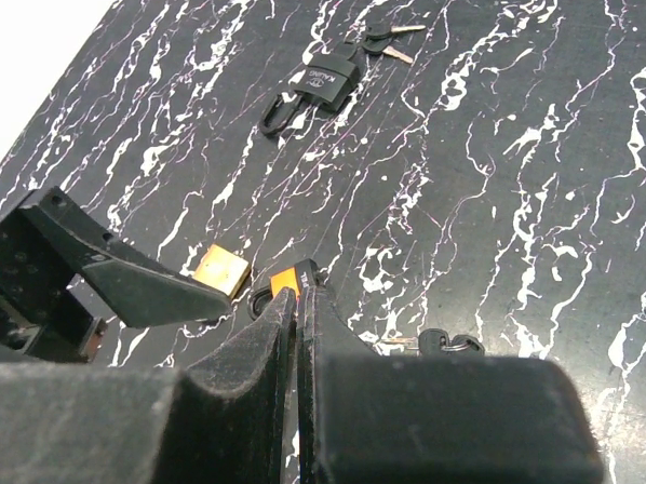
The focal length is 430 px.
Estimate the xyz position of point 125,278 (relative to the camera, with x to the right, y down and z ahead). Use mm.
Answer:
(-114, 21, 245)

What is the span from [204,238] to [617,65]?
0.415 metres

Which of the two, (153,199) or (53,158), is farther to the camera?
(53,158)

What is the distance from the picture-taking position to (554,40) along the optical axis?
15.71 inches

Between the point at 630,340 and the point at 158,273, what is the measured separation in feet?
1.042

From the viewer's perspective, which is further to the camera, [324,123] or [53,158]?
[53,158]

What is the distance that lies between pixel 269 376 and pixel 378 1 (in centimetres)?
51.3

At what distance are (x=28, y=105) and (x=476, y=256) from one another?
0.662 metres

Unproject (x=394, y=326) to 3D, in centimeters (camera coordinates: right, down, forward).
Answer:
(5.9, 6.9, 34.6)

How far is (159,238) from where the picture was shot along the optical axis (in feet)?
1.499

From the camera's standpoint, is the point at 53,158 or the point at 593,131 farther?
the point at 53,158

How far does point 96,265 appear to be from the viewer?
0.238m

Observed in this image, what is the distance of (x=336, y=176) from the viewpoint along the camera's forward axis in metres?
0.416

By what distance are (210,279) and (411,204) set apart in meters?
0.198

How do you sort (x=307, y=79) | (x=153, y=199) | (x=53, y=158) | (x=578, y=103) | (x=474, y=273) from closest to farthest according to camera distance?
(x=474, y=273), (x=578, y=103), (x=307, y=79), (x=153, y=199), (x=53, y=158)

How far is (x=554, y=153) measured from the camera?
358mm

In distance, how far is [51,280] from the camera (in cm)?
22.7

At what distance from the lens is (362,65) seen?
1.507ft

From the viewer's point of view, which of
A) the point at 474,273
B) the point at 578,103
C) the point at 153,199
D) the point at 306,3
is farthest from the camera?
the point at 306,3

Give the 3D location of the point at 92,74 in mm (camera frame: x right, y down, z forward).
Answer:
(-332, -242, 609)

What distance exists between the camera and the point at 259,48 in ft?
1.704

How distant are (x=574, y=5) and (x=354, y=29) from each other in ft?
0.719

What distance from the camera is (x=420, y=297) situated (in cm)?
34.8
